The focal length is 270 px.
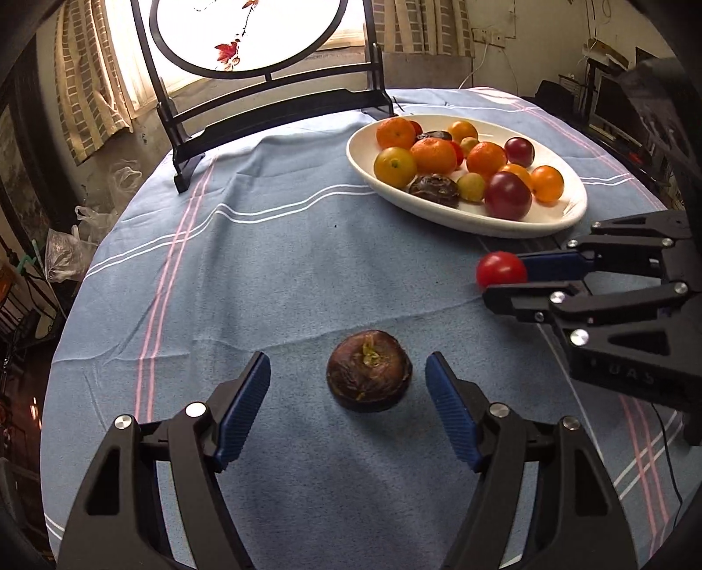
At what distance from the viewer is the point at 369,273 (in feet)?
0.590

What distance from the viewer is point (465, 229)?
0.572ft

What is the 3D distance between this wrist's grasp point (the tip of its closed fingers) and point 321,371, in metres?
0.020

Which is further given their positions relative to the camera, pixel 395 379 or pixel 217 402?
pixel 395 379

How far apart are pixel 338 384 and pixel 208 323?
9.6cm

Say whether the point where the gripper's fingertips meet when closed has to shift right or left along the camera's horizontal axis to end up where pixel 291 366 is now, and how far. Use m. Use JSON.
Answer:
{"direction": "left", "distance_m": 0.031}

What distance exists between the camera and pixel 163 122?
28.0 cm

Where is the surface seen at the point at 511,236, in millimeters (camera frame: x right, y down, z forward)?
(117, -37, 165)

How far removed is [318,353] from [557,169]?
12.59 inches

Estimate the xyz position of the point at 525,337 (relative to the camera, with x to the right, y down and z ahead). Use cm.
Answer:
(10.8, 3.0, 13.6)

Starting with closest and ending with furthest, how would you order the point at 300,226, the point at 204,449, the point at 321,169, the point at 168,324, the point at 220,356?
the point at 204,449
the point at 220,356
the point at 168,324
the point at 300,226
the point at 321,169

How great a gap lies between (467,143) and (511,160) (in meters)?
0.057

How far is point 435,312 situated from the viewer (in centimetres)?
15.7

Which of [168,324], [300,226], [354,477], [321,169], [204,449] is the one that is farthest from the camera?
[321,169]

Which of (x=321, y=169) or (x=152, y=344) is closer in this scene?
(x=152, y=344)

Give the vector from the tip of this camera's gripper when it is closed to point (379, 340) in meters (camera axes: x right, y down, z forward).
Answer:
(0.016, -0.009, 0.001)

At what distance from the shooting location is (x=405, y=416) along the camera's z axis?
0.121 meters

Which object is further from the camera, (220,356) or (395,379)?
(220,356)

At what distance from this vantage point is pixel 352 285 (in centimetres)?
17.5

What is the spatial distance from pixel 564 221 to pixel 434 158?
123mm

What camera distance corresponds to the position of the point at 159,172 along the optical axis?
15.46 inches

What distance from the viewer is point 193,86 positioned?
71.2cm

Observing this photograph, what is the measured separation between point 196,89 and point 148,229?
924 mm

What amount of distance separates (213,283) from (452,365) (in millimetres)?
167

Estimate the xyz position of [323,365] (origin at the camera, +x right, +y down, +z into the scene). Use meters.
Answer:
(-0.013, 0.042, 0.143)

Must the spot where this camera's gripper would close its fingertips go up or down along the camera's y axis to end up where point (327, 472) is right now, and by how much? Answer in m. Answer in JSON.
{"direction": "down", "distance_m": 0.052}

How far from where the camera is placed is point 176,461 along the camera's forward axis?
0.165 ft
